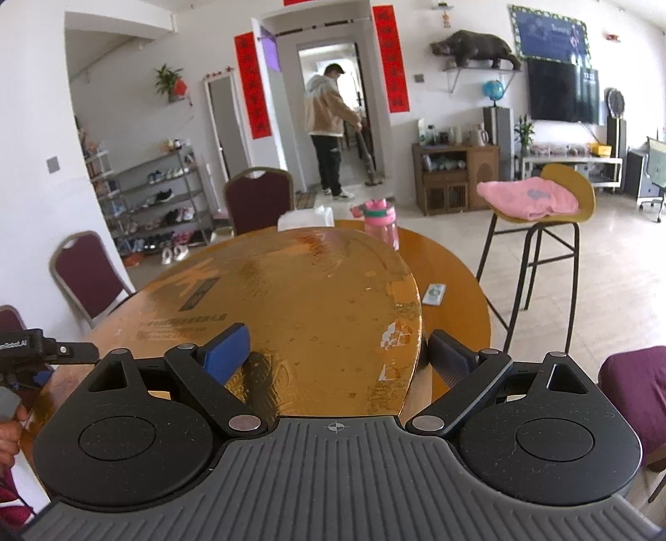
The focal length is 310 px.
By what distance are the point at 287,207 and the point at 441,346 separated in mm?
1513

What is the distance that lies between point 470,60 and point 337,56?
1.753m

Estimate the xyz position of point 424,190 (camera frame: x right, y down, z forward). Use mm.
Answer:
(775, -673, 2732)

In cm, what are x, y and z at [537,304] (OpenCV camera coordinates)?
(115.2, 23.8, 155.0)

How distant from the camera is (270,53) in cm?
273.3

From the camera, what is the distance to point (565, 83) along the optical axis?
2286mm

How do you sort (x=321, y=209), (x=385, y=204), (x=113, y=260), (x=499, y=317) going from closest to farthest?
(x=385, y=204), (x=321, y=209), (x=499, y=317), (x=113, y=260)

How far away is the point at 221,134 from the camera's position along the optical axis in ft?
9.187

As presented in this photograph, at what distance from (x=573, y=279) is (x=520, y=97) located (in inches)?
95.56

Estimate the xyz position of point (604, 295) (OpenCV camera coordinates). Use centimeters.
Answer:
(170.0, 20.3, 145.9)

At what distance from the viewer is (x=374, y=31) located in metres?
2.294

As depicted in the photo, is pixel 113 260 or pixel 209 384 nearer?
pixel 209 384

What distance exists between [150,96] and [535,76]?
4.082 meters

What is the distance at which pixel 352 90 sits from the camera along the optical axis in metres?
3.509

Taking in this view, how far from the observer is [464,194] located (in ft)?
8.879

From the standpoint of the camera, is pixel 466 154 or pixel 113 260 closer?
pixel 113 260

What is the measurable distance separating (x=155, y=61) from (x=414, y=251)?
3.404m

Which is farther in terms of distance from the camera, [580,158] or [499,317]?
[580,158]

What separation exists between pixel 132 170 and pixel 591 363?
14.217ft

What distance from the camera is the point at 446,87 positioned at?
251.3 centimetres

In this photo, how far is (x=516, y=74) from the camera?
7.662 ft

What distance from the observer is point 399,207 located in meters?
3.123

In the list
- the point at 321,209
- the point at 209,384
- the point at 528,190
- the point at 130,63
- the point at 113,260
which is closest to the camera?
the point at 209,384
